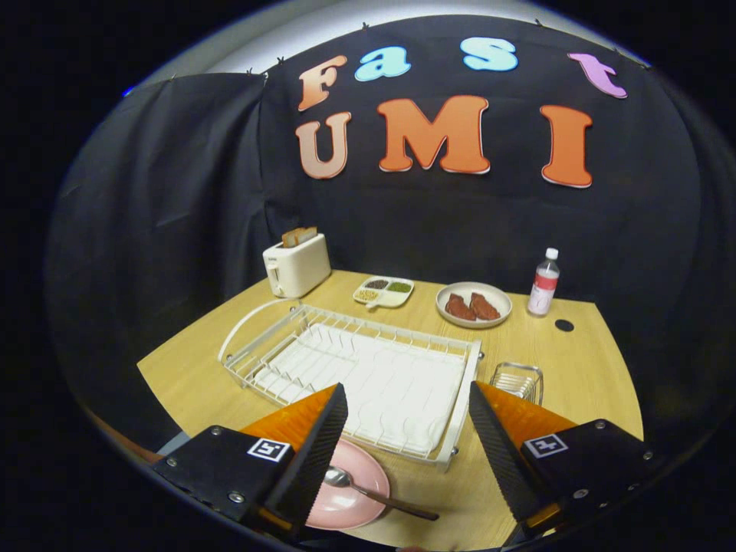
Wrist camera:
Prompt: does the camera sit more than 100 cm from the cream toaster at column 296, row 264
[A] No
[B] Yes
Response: [A]

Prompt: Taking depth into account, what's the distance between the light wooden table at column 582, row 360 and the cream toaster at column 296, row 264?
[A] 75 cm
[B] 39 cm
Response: [A]

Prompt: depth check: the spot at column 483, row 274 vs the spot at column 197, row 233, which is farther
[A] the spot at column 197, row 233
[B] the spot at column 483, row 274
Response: [A]

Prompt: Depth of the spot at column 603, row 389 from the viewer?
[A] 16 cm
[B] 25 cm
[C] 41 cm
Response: [B]

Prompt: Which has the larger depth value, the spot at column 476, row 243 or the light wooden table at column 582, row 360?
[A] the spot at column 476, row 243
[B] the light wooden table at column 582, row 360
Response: [A]

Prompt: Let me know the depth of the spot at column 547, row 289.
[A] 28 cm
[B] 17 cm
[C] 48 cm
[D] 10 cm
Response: [C]

